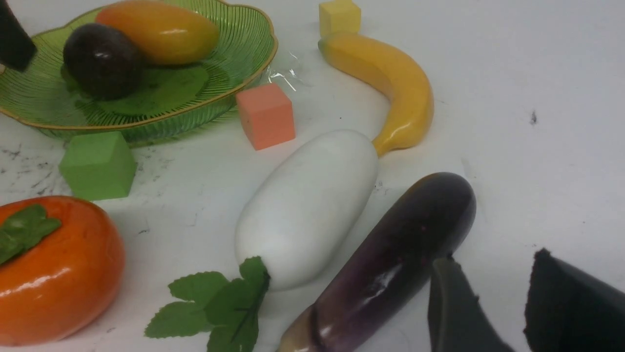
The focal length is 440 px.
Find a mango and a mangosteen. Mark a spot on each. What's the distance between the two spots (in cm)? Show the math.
Mango: at (156, 32), depth ≈ 39.7 cm
Mangosteen: at (99, 59), depth ≈ 37.4 cm
Difference across the image ≈ 5.0 cm
Depth difference = 39.7 − 37.4 = 2.3 cm
Straight-line distance = √(difference across the image² + depth difference²) = √(5.0² + 2.3²) = 5.5 cm
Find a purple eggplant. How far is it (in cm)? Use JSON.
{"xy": [390, 264], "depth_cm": 22.3}
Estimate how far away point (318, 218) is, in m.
0.23
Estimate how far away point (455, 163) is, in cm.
32.9
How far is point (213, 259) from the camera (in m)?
0.28
